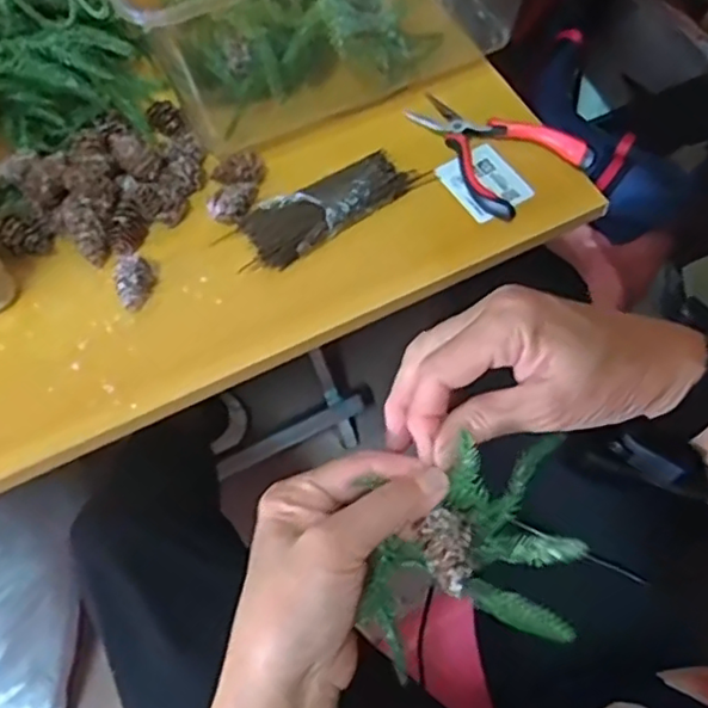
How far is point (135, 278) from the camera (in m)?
0.462
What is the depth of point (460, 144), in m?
0.523
